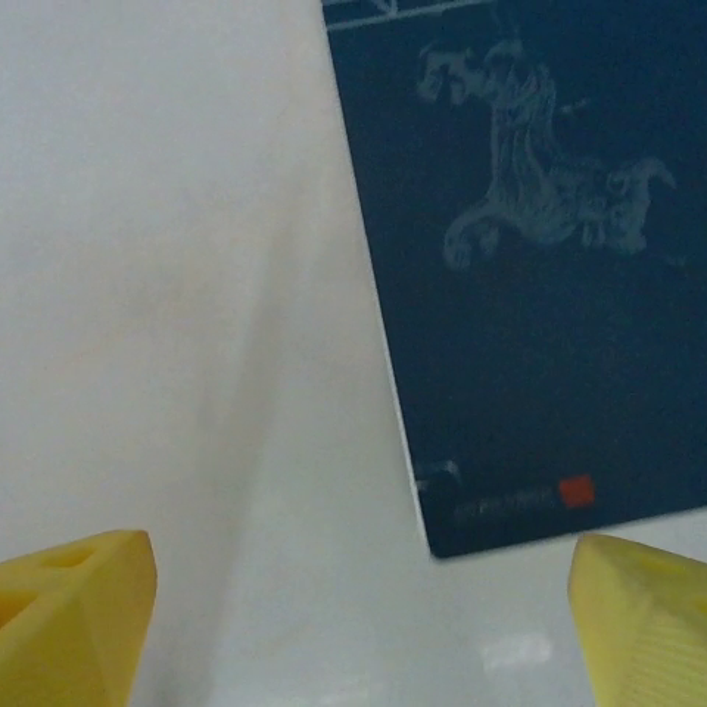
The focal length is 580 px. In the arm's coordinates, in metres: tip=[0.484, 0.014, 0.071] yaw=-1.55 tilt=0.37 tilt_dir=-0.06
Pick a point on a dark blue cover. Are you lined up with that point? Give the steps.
Dark blue cover: at (586, 173)
Spot straight below the gripper: (358, 470)
Offset right in the picture ≈ 0.050 m
Offset up in the picture ≈ 0.071 m
Picture right, in the arm's axes = (cos(yaw), sin(yaw)) = (cos(-1.55), sin(-1.55)) = (0.021, -1.000)
Picture up, in the arm's axes = (-sin(yaw), cos(yaw)) = (1.000, 0.021)
Move = offset right · picture right + offset up · picture up = 0.050 · (0.021, -1.000) + 0.071 · (1.000, 0.021) = (0.072, -0.049) m
Target = tip + move = (0.484, 0.014) + (0.072, -0.049) = (0.556, -0.035) m
Distance to move = √(0.072² + (-0.049)²) = 0.087 m
Lined up (within 0.02 m)? 0.087 ≥ 0.02, so no
